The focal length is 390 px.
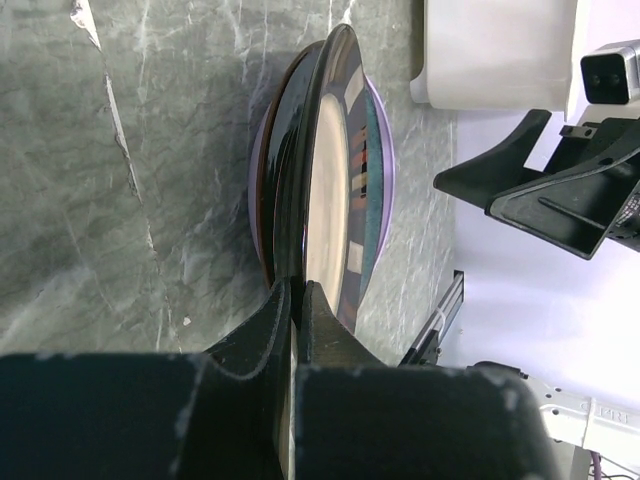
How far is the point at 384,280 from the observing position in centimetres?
47.8

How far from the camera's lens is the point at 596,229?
0.877 feet

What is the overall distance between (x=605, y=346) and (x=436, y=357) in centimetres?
32.8

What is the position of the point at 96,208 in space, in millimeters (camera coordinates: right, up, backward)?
(-104, 16, -182)

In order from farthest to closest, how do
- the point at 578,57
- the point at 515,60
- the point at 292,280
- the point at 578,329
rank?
1. the point at 578,329
2. the point at 515,60
3. the point at 578,57
4. the point at 292,280

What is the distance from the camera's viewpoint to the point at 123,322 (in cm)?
20.0

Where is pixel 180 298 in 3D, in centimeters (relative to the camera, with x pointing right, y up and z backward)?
(-8.1, -3.3, -22.8)

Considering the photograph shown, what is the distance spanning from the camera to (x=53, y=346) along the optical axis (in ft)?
0.568

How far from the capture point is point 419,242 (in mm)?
570

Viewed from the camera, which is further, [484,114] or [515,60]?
[484,114]

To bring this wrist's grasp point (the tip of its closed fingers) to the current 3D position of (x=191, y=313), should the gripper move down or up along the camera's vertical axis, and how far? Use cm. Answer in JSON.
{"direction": "down", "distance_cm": 2.5}

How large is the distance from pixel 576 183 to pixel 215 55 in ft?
0.807

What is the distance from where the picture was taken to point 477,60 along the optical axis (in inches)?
16.14

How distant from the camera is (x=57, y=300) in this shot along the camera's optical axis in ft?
0.565

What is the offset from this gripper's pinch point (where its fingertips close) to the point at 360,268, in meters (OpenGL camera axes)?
(0.042, -0.005, -0.190)

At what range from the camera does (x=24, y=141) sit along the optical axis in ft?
0.508

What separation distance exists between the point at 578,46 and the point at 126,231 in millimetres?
408

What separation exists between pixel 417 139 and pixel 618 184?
28.4cm

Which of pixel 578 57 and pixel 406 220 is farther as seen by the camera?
pixel 406 220

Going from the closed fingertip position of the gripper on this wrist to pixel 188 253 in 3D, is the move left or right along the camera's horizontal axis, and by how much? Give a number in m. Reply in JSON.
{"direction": "left", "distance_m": 0.070}

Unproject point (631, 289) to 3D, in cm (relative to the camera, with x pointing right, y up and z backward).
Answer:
(53.8, -8.1, -66.5)

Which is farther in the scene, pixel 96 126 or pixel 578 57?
pixel 578 57

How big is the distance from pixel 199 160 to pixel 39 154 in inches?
3.26

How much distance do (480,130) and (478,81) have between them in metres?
0.271

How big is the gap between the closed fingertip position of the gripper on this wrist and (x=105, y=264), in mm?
105

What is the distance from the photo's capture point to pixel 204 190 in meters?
0.233

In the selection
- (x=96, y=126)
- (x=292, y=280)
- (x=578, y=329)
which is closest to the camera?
(x=292, y=280)
